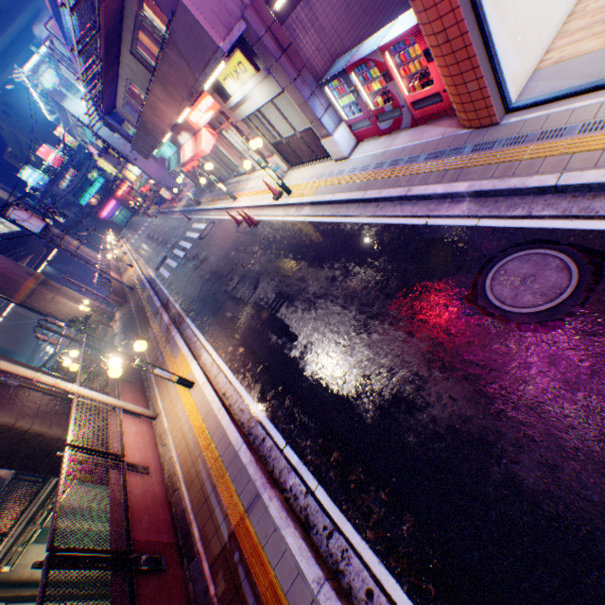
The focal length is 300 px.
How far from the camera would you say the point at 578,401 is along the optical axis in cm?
322

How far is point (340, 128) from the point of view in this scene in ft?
30.1

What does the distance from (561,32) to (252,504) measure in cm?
1077

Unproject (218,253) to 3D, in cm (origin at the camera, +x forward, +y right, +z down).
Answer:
(1405, -388, -226)

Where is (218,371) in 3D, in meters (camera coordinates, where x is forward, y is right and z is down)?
(8.45, -2.34, 1.94)

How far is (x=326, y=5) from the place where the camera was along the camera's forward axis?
827 centimetres

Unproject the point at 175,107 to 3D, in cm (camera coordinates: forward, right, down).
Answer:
(1145, -481, -739)

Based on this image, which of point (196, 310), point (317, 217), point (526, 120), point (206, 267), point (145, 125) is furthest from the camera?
point (145, 125)

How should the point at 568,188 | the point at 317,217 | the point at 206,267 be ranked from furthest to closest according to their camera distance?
1. the point at 206,267
2. the point at 317,217
3. the point at 568,188

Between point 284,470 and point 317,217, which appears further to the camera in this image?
point 317,217

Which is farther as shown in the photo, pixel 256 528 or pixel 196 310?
pixel 196 310

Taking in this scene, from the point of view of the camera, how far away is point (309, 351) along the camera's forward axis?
6.43 meters

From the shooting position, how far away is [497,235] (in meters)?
4.89

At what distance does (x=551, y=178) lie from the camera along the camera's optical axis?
14.9 feet

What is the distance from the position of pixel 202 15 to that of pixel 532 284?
8.75 m

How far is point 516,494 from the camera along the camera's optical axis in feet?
10.4

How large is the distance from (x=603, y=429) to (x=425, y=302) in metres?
2.63

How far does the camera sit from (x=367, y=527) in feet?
12.9

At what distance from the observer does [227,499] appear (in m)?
5.49

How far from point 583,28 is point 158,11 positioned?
11847 millimetres

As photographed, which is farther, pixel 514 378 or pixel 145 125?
pixel 145 125

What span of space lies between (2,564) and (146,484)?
1207cm

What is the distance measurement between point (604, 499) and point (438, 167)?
594 cm
